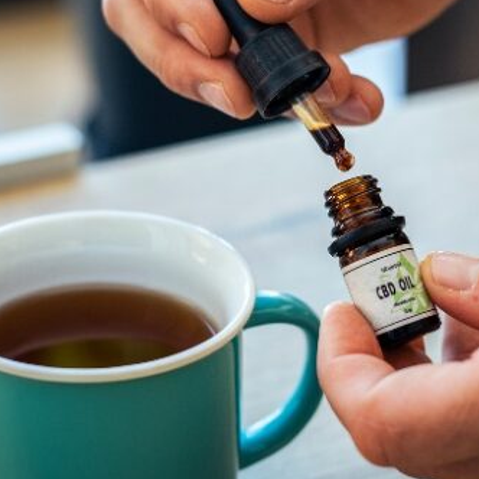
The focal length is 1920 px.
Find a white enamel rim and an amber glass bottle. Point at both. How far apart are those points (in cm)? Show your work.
White enamel rim: pixel (88, 372), depth ≈ 48.5 cm
Amber glass bottle: pixel (378, 263), depth ≈ 50.4 cm
Gap across the image ≈ 7.9 cm
Depth gap = 50.4 − 48.5 = 1.9 cm
Straight-line distance = √(gap across the image² + depth gap²) = √(7.9² + 1.9²) = 8.1 cm
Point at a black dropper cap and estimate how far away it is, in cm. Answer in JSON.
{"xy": [270, 56], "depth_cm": 53.7}
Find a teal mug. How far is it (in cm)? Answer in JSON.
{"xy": [106, 424], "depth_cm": 49.3}
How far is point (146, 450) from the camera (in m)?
0.50
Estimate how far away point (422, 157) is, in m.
0.76
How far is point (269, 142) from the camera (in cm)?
76.8
